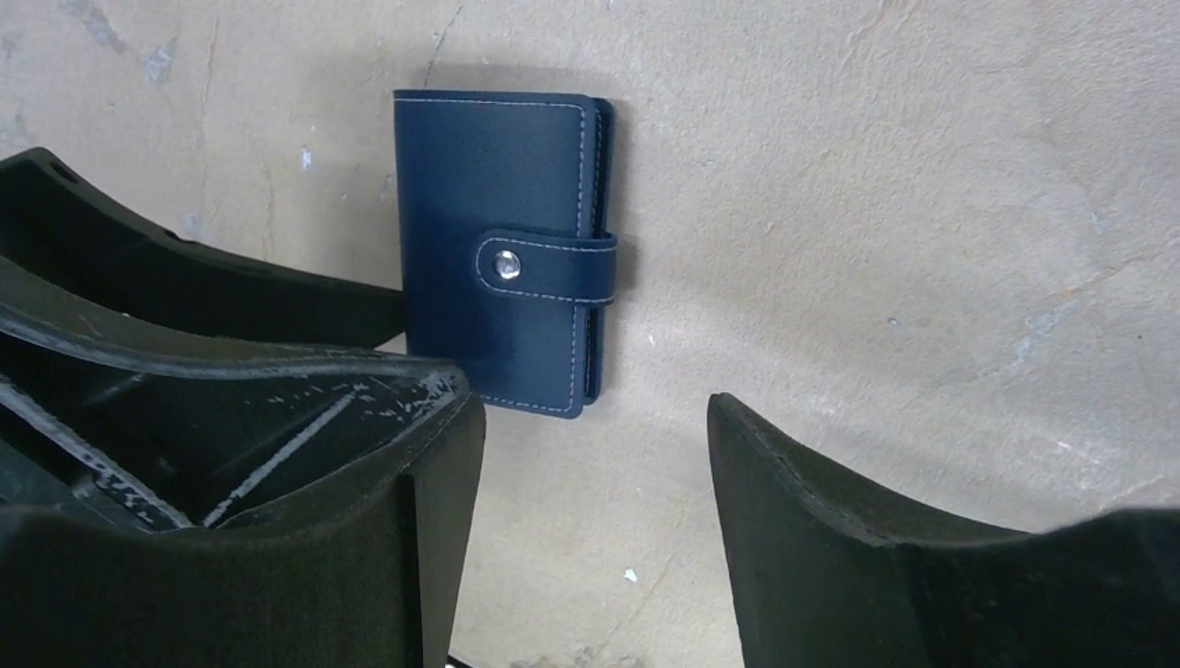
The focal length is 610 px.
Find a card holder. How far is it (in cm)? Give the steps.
Pixel: (509, 247)
Opposite edges: (503, 93), (513, 406)
Apparent size = sqrt((513 - 503)^2 + (406 - 93)^2) = 313 px
True size ≈ 10.3 cm
Distance = focal length * true size / apparent size = 610 * 10.3 / 313 = 20.1 cm
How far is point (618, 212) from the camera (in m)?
0.20
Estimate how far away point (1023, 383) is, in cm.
16.6
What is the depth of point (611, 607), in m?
0.25
